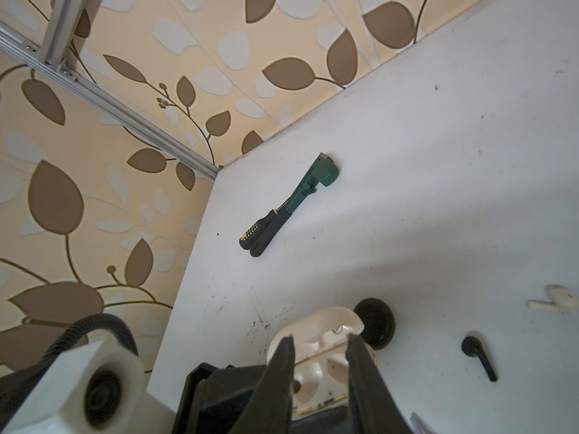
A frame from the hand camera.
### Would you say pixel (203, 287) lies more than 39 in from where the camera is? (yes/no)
no

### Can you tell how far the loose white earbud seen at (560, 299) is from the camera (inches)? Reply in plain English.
The z-distance from the camera to the loose white earbud seen at (560, 299) is 6.6 in.

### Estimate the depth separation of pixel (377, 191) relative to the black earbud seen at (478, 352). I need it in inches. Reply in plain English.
Compared with the black earbud seen at (478, 352), pixel (377, 191) is farther from the lens by 6.0 in.

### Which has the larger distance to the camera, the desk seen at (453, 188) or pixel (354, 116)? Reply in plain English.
Of the pair the desk seen at (453, 188) and pixel (354, 116), the one farther out is pixel (354, 116).

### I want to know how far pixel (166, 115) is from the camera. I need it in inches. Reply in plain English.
The estimated depth of pixel (166, 115) from the camera is 27.8 in.

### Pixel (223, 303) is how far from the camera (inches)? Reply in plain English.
From the viewpoint of this photo, pixel (223, 303) is 19.2 in away.

